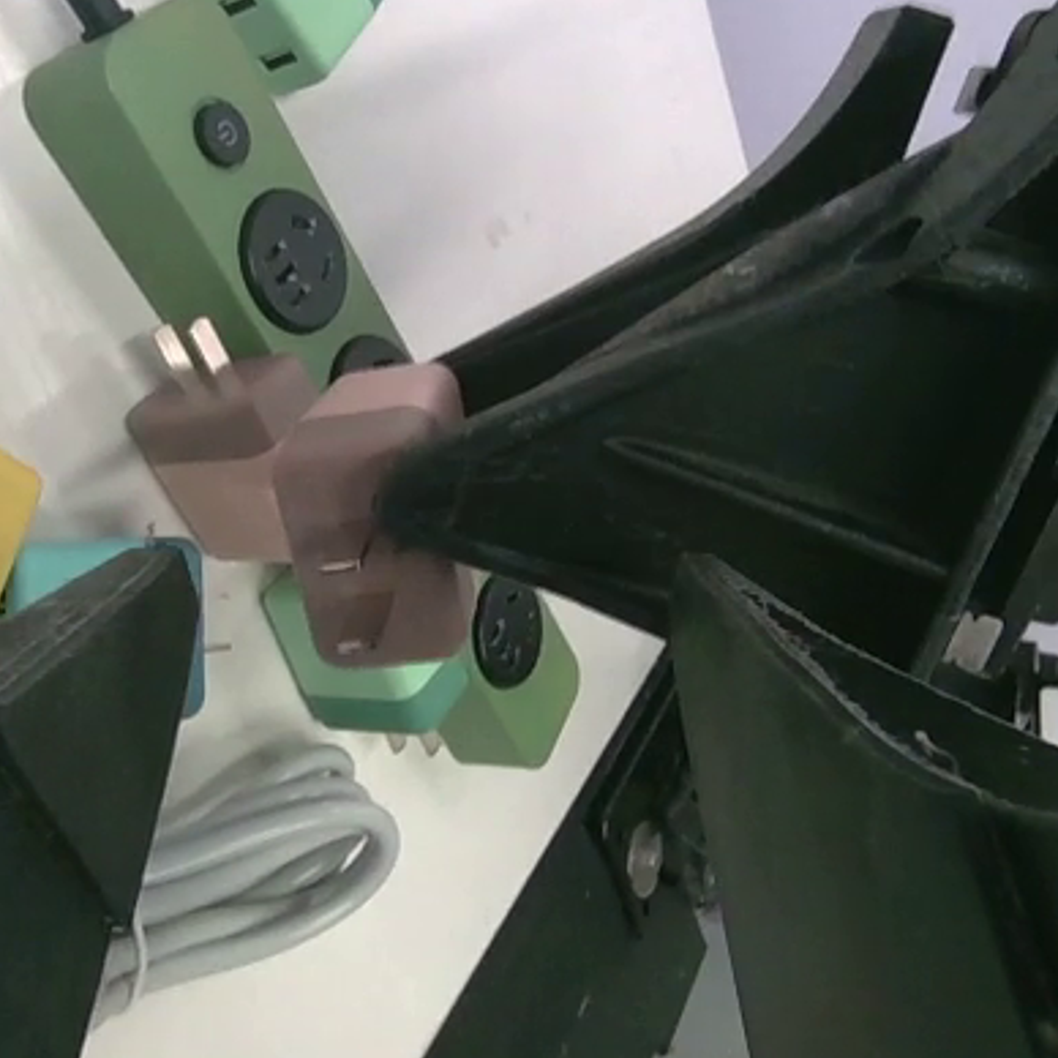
Which side of centre, left or right, is the only one the green power strip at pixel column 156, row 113 is present in?
left

Starting from the centre of the picture, which direction leads toward the green power strip, left or right?
left

